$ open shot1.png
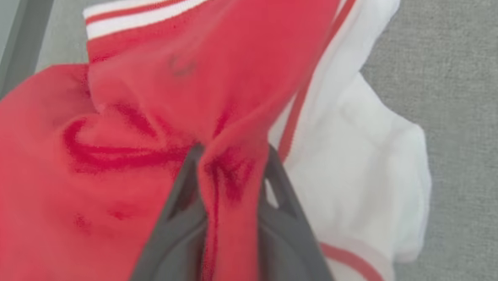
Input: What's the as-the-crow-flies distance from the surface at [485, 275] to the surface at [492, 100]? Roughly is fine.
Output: About 87 millimeters.
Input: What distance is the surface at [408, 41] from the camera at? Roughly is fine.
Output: About 221 millimeters.
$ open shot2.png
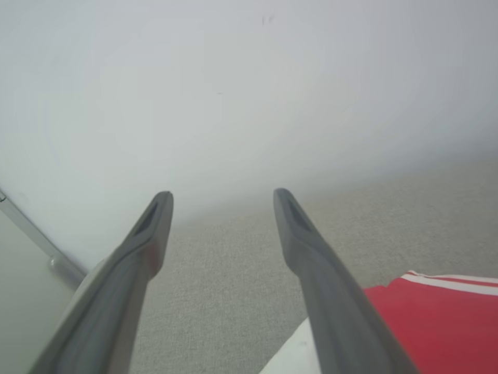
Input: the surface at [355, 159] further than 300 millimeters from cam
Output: Yes.
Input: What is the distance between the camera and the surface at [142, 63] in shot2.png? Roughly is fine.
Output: About 428 millimeters.
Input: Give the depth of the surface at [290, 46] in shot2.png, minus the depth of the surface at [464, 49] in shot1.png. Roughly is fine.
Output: 196 millimeters.
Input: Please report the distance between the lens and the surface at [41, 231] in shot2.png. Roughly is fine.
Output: About 591 millimeters.
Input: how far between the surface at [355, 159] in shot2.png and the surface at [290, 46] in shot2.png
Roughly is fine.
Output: About 259 millimeters.
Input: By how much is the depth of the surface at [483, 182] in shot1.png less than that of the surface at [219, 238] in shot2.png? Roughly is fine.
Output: 179 millimeters.
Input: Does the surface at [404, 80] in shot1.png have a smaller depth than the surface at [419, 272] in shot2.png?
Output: Yes.
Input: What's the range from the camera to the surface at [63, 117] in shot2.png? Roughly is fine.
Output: About 483 millimeters.
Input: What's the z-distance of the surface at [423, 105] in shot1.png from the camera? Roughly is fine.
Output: About 213 millimeters.
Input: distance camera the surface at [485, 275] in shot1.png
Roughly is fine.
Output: About 194 millimeters.
